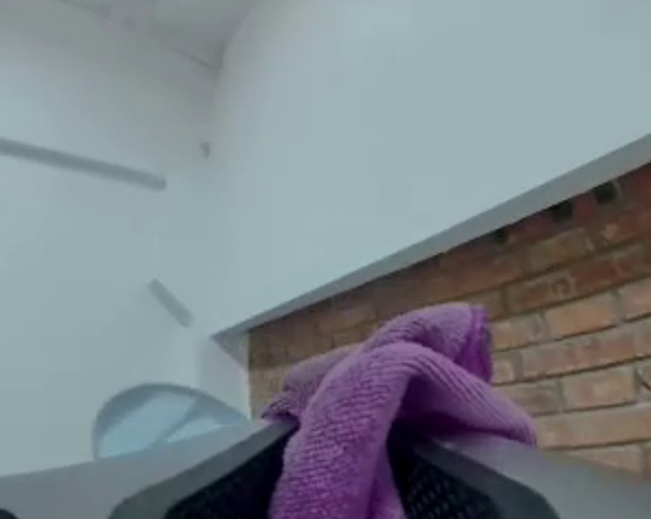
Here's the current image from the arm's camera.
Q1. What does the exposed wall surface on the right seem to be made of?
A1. Reddish-brown bricks

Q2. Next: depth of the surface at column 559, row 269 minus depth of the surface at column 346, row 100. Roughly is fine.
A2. approx. -0.29 m

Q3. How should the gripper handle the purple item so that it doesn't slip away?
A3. Keep a firm pinch on the bunched fabric, since it is soft and can be squeezed without harm.

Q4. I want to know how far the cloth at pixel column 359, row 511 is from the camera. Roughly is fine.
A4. approx. 0.08 m

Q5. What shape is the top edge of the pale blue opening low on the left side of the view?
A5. A rounded arch

